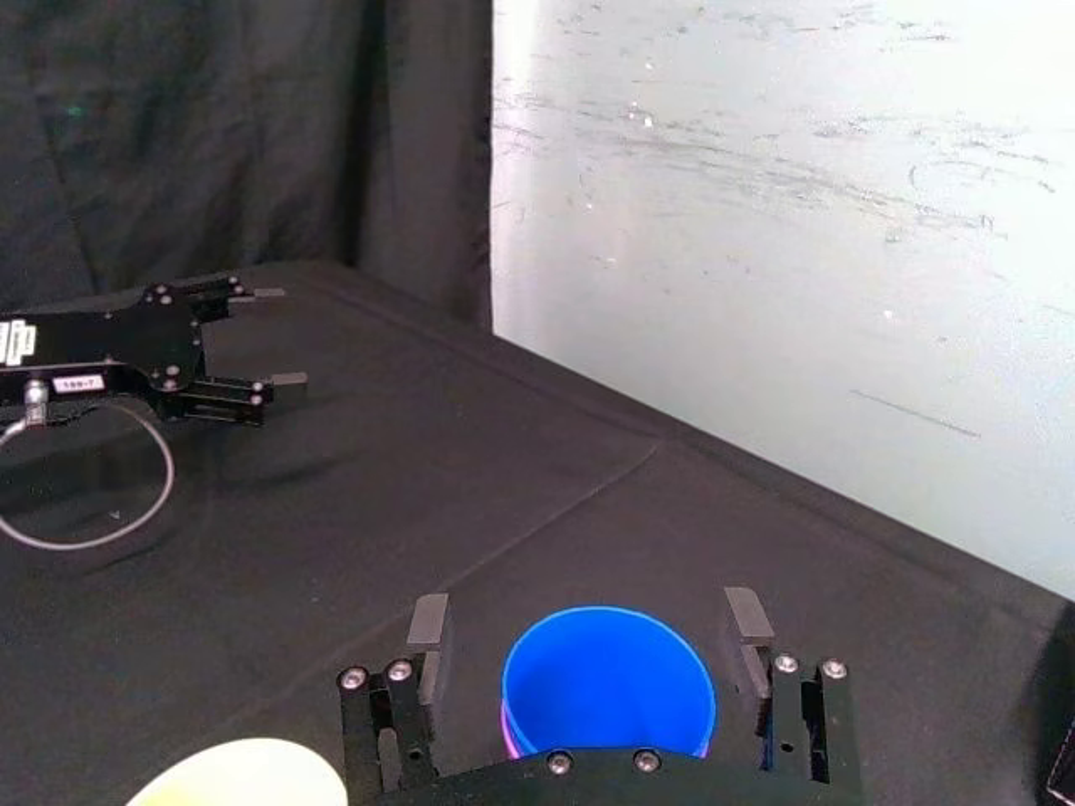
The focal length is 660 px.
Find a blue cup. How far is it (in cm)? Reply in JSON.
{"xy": [595, 675], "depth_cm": 23.8}
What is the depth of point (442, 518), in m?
0.406
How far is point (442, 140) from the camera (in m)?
0.834
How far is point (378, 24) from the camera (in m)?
0.761
